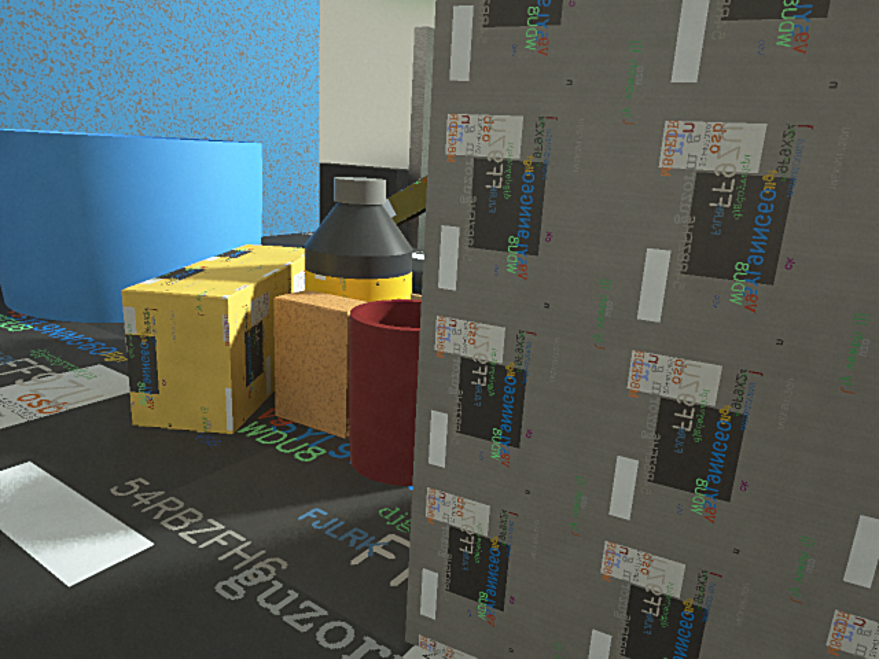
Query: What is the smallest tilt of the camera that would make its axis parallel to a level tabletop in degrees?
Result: 16 degrees
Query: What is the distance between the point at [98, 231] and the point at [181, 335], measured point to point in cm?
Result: 22.7 centimetres
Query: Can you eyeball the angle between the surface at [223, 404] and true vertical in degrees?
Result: 0 degrees
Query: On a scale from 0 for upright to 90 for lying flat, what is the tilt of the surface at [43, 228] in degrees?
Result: 2 degrees
